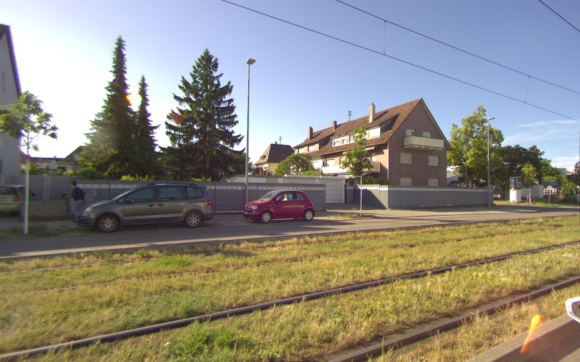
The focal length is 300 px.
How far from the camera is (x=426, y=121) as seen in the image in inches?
1404

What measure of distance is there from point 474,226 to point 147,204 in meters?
12.6

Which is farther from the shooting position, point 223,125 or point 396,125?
point 223,125

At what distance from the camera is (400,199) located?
2440cm

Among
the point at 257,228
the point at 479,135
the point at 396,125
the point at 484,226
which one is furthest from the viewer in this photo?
the point at 479,135

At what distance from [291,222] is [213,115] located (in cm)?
2873

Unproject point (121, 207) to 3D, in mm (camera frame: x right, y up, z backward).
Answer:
(-6109, -826, -10630)

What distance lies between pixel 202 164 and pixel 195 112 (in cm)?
576

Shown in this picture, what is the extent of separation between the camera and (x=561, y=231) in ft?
35.1

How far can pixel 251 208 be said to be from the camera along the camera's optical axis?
1360 centimetres

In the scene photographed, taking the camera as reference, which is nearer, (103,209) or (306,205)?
(103,209)

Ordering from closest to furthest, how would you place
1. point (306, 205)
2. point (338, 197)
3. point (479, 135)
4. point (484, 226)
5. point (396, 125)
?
point (484, 226), point (306, 205), point (338, 197), point (396, 125), point (479, 135)

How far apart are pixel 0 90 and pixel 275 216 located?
20.6 meters

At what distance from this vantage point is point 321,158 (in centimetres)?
4419

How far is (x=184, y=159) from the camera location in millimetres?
34977

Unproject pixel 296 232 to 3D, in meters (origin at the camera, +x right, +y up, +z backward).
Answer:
(0.14, -1.47, -9.15)

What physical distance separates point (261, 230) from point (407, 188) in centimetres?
1832

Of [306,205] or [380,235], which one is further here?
[306,205]

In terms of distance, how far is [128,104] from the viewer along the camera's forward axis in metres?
25.1

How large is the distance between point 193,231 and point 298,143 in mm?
42344

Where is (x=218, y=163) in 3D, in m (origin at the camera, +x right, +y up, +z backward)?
(-9.33, 2.43, -37.57)

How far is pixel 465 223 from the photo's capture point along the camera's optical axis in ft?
42.2

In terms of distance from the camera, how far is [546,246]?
299 inches
